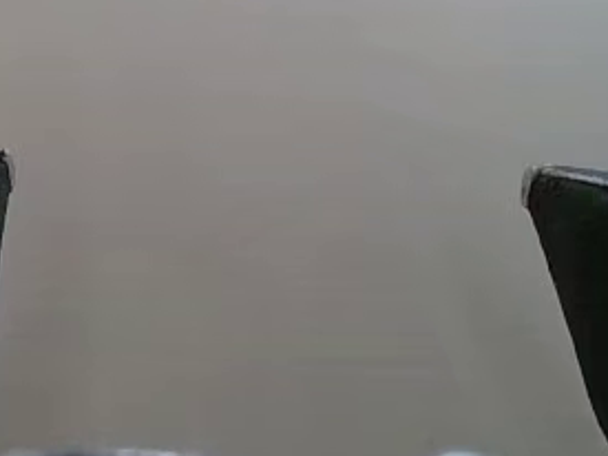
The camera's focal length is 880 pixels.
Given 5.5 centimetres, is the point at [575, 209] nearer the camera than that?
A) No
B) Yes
A)
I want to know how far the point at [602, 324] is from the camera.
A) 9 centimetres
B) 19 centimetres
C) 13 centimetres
A)
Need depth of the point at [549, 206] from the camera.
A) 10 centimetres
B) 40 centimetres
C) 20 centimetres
A)
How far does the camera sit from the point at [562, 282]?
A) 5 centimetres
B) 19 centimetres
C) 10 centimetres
C)
